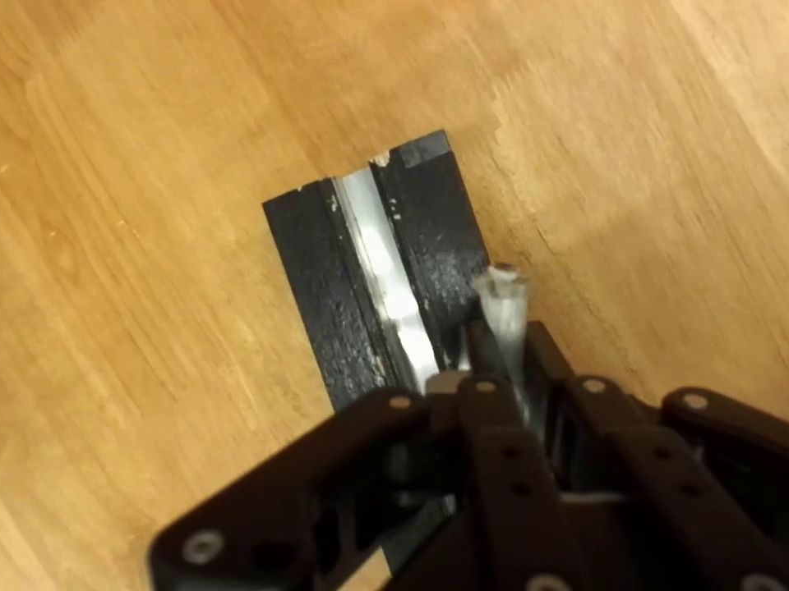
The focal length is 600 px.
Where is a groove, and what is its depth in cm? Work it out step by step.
Pixel: (380, 254)
Endpoints: (368, 287), (407, 274)
Size in pixels = √((407 - 368)² + (287 - 274)²) = 41 px
True size ≈ 1.4 cm
Distance = focal length × true size / size in pixels = 600 × 1.4 / 41 = 20.5 cm
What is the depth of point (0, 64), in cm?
28.5
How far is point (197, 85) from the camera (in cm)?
26.9
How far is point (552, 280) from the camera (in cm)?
25.0
